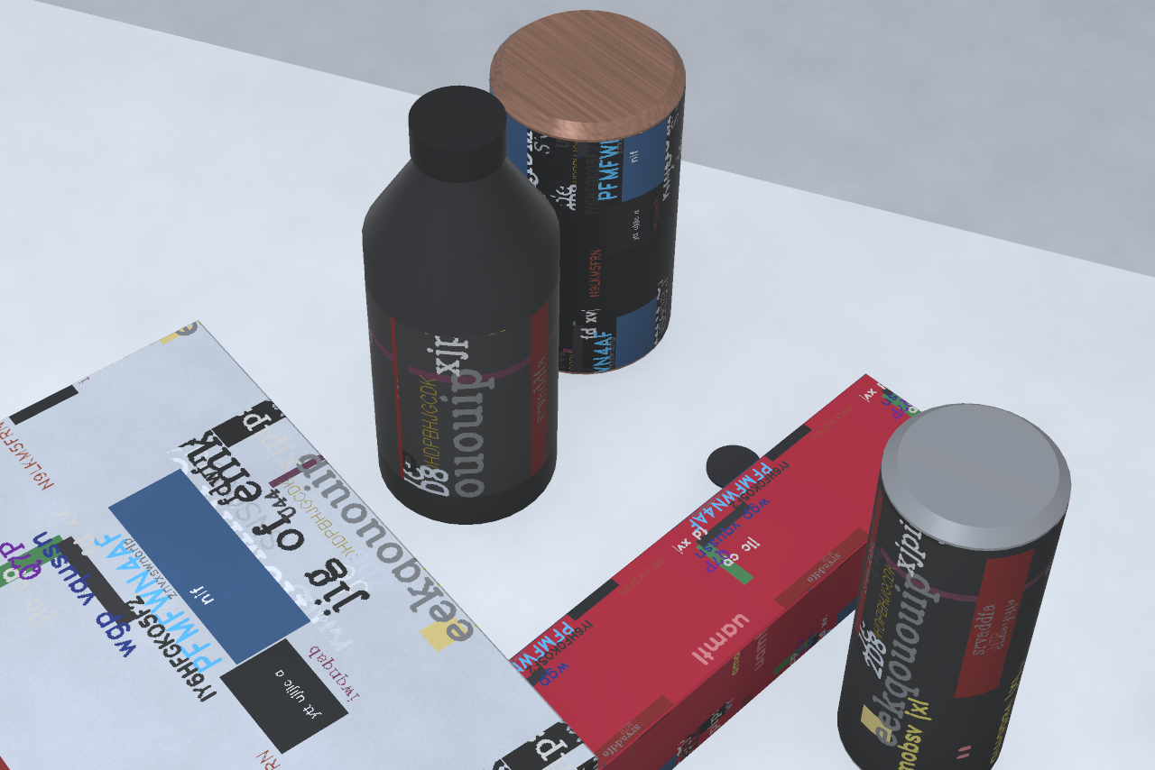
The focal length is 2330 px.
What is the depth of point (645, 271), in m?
0.82
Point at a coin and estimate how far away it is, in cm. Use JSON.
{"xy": [729, 463], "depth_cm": 82.0}
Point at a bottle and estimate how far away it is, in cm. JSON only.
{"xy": [463, 317], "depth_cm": 72.6}
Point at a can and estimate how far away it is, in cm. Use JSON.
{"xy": [950, 588], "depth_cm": 64.9}
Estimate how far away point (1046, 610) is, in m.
0.78
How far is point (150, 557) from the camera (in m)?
0.72
